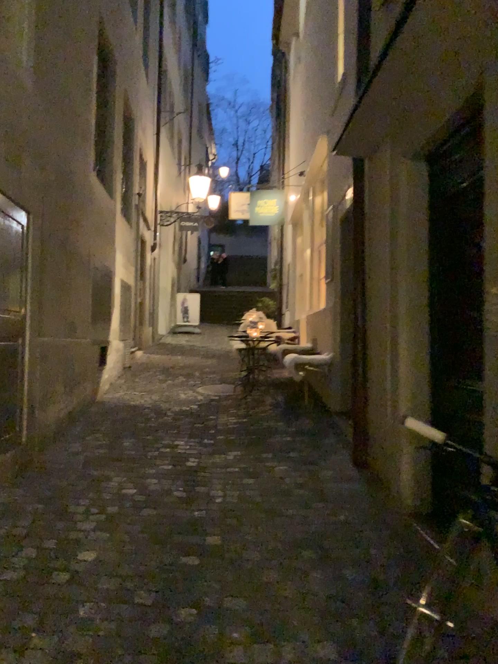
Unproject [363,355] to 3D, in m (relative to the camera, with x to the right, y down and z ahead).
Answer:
(0.89, 0.24, 4.26)

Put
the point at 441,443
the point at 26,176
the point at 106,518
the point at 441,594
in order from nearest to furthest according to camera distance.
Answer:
the point at 441,443 → the point at 441,594 → the point at 106,518 → the point at 26,176

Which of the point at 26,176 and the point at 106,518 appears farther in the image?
the point at 26,176

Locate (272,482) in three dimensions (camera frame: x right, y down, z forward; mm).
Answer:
(163, 1051, 3666)

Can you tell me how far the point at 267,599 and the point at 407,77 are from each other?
8.35 feet

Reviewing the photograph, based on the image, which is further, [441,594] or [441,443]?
[441,594]

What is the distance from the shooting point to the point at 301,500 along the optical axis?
336cm

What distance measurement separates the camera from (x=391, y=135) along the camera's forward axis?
3.35 m

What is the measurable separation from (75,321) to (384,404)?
107 inches

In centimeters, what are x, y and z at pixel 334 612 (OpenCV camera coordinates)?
(35, 115, 220)

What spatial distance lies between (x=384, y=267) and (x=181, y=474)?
1.98 m

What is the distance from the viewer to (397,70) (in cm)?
274

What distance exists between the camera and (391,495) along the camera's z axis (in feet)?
11.2

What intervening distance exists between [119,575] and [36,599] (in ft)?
1.16

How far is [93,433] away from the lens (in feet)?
15.0

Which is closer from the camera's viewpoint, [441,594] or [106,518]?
[441,594]

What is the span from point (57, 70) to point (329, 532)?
147 inches

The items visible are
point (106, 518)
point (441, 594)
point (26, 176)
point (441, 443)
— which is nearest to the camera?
point (441, 443)

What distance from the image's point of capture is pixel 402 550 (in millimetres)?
2719

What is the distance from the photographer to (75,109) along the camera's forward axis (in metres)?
4.54

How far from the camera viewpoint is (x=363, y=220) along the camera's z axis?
13.8 ft

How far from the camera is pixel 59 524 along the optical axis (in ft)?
9.43

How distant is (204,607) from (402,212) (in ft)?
8.18
